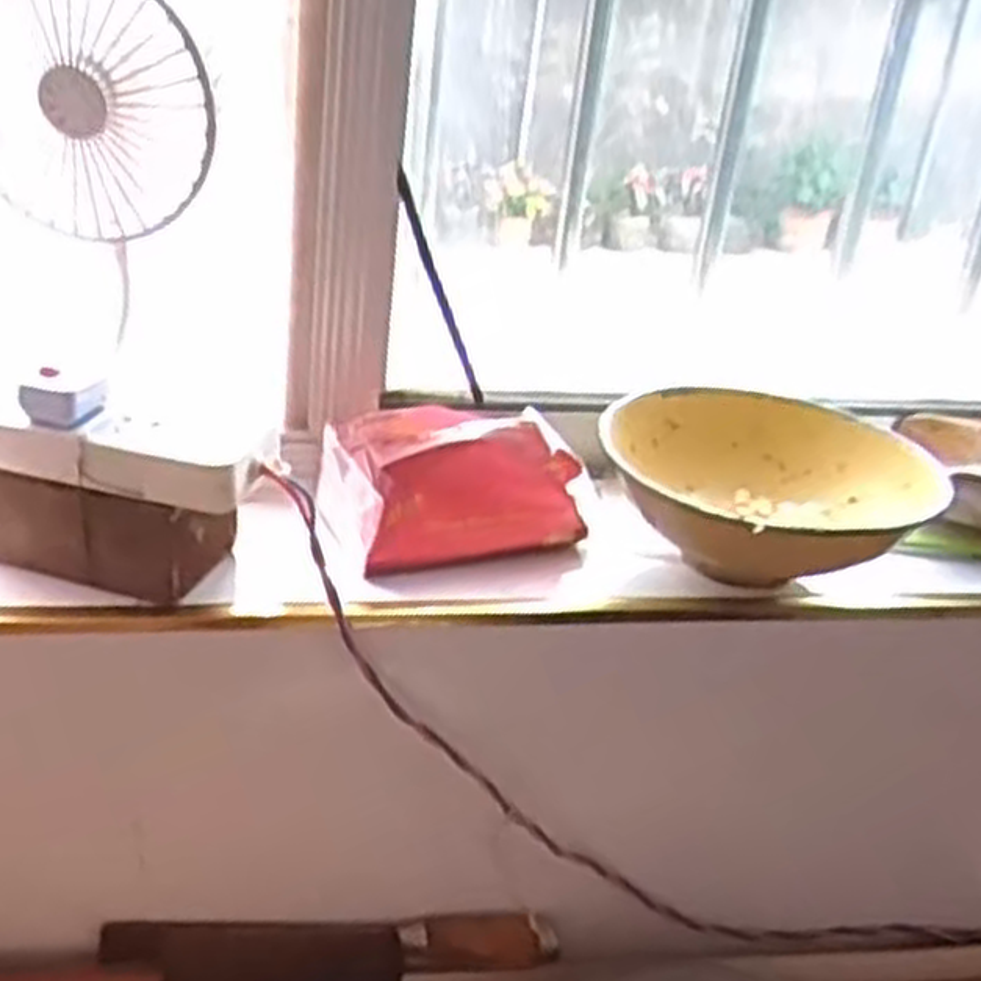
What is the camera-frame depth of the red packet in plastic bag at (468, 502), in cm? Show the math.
Opposite edges: (316, 507), (583, 466)
Real size parallel to the image plane ≈ 16.1 cm
Size in pixels = sqrt((583 - 316)^2 + (507 - 466)^2) = 270 px
Focal length ≈ 1220 px
Depth = focal length * real size / size in pixels = 1220 * 16.1 / 270 = 72.7 cm
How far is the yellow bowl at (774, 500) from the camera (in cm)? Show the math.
Opposite edges: (600, 440), (953, 498)
Real size parallel to the image plane ≈ 21.0 cm
Size in pixels = sqrt((953 - 600)^2 + (498 - 440)^2) = 358 px
Depth = focal length * real size / size in pixels = 1220 * 21.0 / 358 = 71.6 cm
